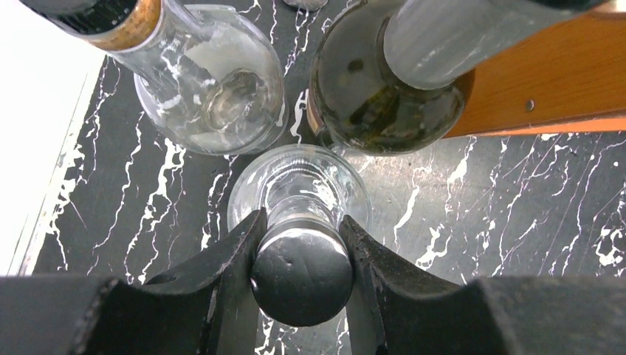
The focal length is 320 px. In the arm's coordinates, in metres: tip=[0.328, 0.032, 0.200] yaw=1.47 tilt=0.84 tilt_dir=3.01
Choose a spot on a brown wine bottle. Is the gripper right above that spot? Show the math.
Brown wine bottle: pixel (385, 117)
Spot straight below the gripper: (302, 218)
Error right in the image ≈ 0.032 m
Error up in the image ≈ 0.043 m
Image right, in the arm's axes = (cos(yaw), sin(yaw)) = (cos(1.47), sin(1.47)) = (0.101, 0.995)
Image up, in the arm's axes = (-sin(yaw), cos(yaw)) = (-0.995, 0.101)
Move = error right · image right + error up · image up = 0.032 · (0.101, 0.995) + 0.043 · (-0.995, 0.101) = (-0.040, 0.036) m
Goal = tip + move = (0.328, 0.032) + (-0.040, 0.036) = (0.288, 0.068) m
Distance to move = √((-0.040)² + 0.036²) = 0.054 m
Lined up (within 0.02 m)? 0.054 ≥ 0.02, so no
